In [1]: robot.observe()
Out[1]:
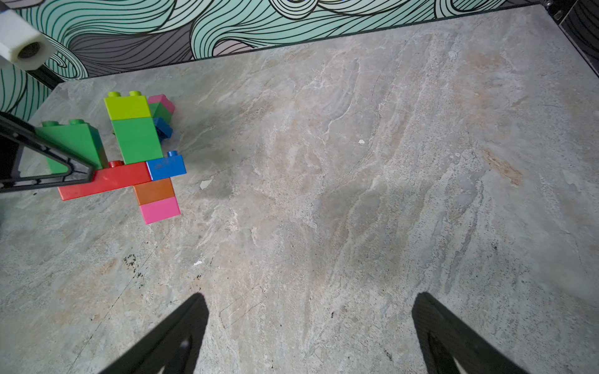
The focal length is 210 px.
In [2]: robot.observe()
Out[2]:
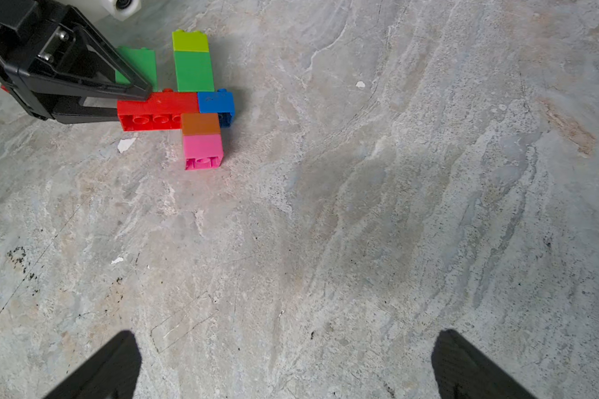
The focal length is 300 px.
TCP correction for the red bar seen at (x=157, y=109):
left: 104 mm; up: 21 mm
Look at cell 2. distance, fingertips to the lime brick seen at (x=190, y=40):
261 mm
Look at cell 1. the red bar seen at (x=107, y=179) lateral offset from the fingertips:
left: 182 mm
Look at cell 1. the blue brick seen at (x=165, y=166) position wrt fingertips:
left: 144 mm; up: 8 mm; forward: 135 mm
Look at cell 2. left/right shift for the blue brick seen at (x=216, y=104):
left: 57 mm
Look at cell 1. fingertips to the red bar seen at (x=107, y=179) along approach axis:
109 mm
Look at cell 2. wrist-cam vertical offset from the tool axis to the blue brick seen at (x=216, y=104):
up: 22 mm
